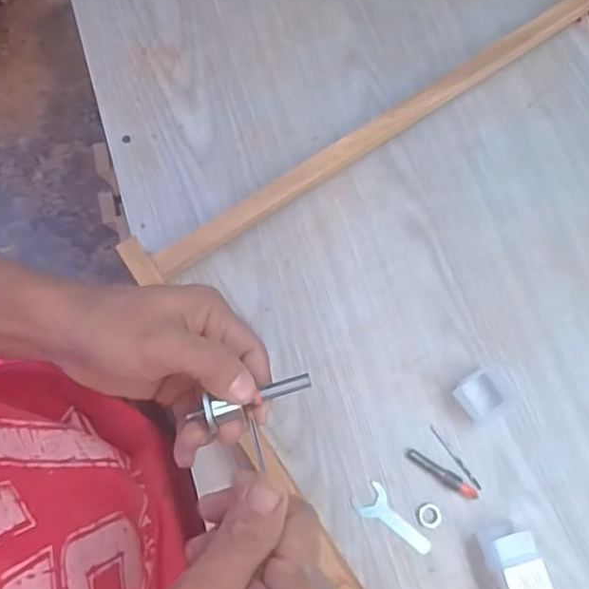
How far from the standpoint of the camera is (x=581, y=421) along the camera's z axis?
0.502m

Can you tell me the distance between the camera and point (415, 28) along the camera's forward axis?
0.549m

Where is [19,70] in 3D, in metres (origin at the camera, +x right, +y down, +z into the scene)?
(-0.683, -0.555, 1.411)

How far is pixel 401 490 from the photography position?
47.6 centimetres

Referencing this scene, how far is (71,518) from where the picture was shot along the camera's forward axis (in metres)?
0.341

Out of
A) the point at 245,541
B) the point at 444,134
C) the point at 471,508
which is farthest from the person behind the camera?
the point at 444,134

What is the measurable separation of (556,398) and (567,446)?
0.039 metres

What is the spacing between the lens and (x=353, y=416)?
485mm

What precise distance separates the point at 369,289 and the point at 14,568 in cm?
32.5

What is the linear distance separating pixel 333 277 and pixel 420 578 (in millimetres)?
242

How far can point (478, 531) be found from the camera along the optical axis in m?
0.476

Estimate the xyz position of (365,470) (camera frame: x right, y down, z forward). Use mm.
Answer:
(56, 139, 477)

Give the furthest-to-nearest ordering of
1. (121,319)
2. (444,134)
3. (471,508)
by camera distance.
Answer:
(444,134) > (471,508) > (121,319)

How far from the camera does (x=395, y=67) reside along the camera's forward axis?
21.39 inches

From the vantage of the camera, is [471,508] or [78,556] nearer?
[78,556]

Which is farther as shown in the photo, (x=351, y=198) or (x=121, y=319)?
(x=351, y=198)

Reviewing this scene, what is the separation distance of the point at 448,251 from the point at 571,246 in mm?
112

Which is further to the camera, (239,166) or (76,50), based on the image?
(76,50)

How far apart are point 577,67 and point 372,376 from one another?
0.357 meters

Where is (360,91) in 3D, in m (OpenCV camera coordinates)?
(0.061, -0.188, 0.536)

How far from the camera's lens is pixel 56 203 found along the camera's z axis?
139.4cm

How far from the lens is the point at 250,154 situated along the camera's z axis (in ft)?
1.715

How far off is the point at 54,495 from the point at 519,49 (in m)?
0.519
